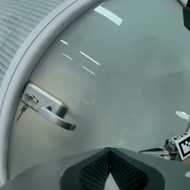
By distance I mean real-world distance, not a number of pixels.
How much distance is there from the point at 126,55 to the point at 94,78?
0.506ft

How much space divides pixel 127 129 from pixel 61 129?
0.841 feet

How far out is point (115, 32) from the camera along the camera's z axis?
298mm

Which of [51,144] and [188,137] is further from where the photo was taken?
[51,144]

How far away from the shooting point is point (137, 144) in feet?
1.029

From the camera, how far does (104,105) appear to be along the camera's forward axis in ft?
0.982

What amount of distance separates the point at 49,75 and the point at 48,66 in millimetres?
32

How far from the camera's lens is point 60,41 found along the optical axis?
282mm

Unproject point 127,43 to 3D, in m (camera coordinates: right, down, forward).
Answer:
(0.123, -0.211, 0.303)

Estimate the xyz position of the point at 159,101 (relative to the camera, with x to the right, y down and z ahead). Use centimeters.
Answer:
(29.0, 2.3, 32.1)

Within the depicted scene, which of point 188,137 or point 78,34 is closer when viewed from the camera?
point 188,137

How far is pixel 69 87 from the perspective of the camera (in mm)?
289

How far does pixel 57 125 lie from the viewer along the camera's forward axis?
0.284m

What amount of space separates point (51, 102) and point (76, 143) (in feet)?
0.574

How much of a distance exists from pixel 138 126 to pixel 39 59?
449 millimetres

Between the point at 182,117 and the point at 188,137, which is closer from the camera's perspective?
the point at 188,137

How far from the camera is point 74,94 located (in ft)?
0.953

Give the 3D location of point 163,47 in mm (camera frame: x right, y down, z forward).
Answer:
(320, -252, 319)

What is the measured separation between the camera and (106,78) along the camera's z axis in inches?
11.78

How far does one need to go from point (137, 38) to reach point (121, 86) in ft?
0.743

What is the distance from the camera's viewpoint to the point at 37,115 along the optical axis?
275 mm
